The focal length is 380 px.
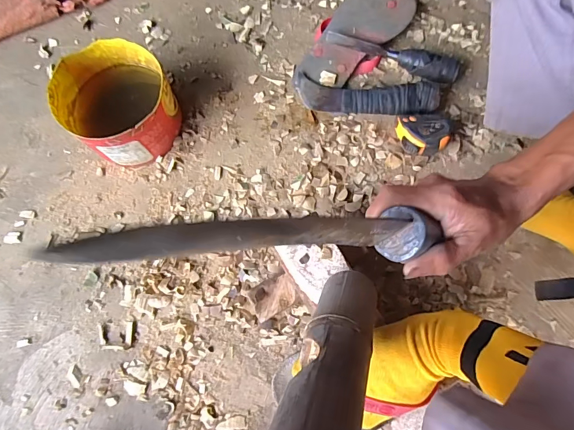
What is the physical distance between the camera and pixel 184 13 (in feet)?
2.088

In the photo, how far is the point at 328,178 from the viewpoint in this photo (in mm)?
554

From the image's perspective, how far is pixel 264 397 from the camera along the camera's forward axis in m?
0.494

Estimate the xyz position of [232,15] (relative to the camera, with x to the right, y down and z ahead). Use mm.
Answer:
(-90, -331, 631)

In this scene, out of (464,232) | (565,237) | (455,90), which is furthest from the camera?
(455,90)

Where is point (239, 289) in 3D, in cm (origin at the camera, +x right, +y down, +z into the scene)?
(-6.5, 10.3, 52.0)

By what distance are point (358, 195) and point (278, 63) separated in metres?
0.251

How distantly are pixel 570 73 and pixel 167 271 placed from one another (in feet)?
1.689

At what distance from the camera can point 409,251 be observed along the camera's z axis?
0.898ft

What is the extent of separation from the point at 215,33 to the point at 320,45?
0.176 m

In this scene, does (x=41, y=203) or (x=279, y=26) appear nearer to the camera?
(x=41, y=203)

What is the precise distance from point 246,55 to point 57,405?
566 millimetres

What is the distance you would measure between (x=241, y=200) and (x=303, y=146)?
12.4cm

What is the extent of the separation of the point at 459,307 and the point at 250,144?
14.61 inches

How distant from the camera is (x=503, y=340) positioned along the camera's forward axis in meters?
0.308

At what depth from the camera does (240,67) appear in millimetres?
609

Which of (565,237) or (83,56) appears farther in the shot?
(83,56)

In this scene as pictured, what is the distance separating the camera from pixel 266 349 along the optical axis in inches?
19.93

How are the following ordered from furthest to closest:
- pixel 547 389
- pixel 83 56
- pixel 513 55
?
1. pixel 83 56
2. pixel 513 55
3. pixel 547 389

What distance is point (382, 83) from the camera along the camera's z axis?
0.589 metres

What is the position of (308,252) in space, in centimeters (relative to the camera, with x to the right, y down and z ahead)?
(2.6, 4.4, 45.1)

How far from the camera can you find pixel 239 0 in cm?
63.6

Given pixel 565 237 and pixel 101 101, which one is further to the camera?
pixel 101 101
